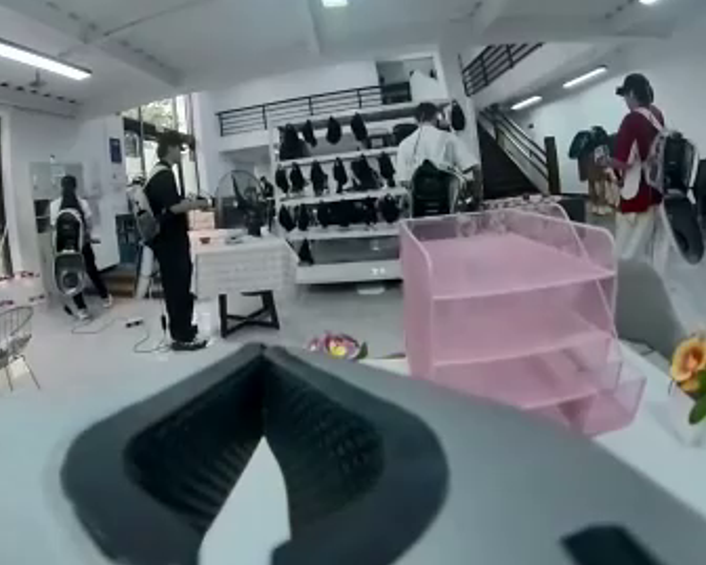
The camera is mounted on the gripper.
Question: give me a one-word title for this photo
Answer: Workspace

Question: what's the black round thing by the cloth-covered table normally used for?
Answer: Blowing air to cool people

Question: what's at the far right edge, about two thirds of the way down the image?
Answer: An orange flower

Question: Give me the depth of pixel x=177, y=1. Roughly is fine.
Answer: 1.6 m

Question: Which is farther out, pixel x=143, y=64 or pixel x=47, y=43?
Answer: Pixel x=143, y=64

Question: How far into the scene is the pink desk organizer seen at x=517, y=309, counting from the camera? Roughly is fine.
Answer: 0.4 m

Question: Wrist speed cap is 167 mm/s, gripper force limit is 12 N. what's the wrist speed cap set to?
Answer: 167 mm/s

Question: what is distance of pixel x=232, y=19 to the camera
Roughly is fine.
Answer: 2.1 m

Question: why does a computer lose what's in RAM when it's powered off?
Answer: RAM is volatile, so it needs constant power to hold its data.

